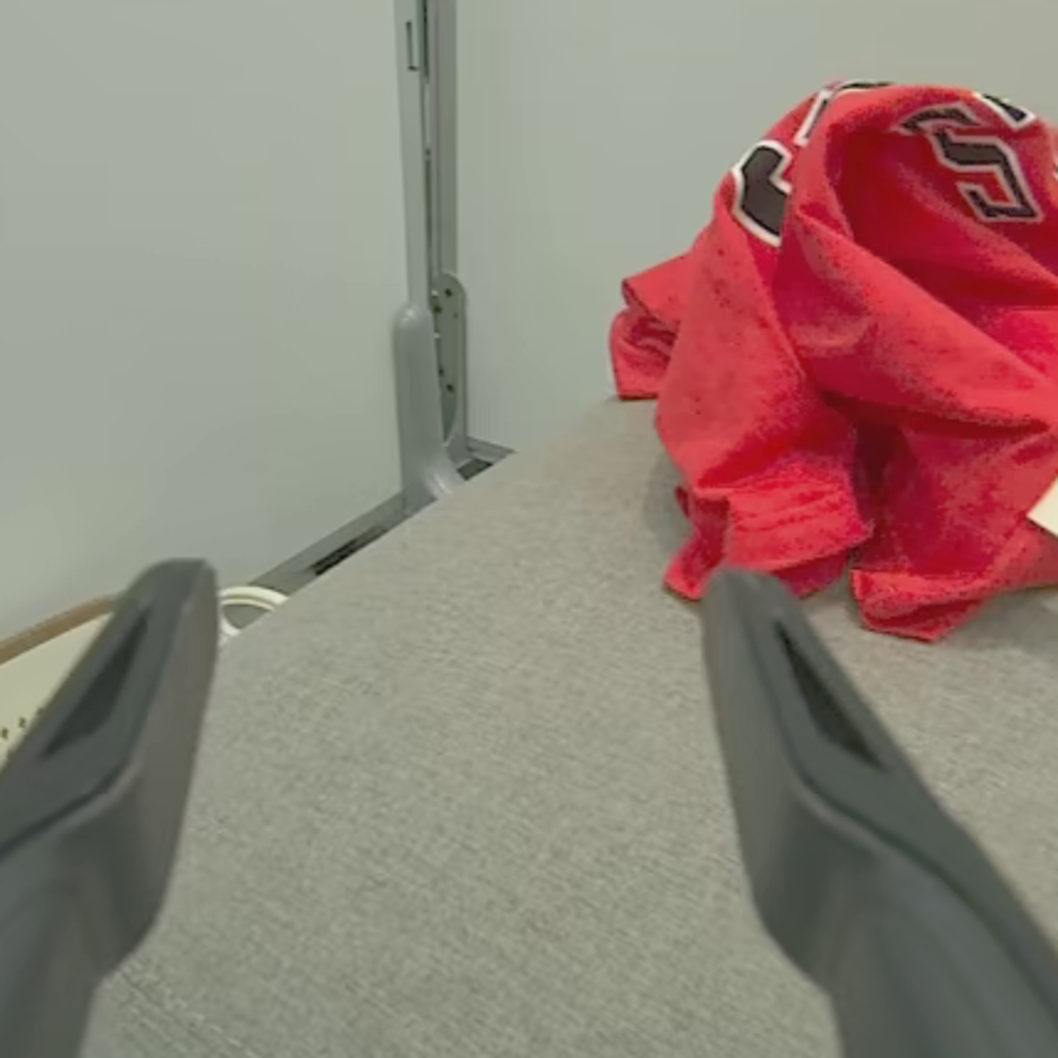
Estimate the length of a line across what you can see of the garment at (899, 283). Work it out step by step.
Real size ≈ 16.7 cm
Edge pixels: (882, 630), (910, 86)
Size in pixels = √((910 - 882)² + (630 - 86)²) = 545 px
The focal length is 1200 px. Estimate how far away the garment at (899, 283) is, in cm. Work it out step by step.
Distance = focal length · real size / size in pixels = 1200 · 16.7 / 545 = 36.8 cm
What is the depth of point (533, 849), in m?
0.30
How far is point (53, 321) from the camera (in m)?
0.71
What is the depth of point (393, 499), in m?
1.04
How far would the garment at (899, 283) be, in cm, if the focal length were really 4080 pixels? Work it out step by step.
Distance = focal length · real size / size in pixels = 4080 · 16.7 / 545 = 125.0 cm
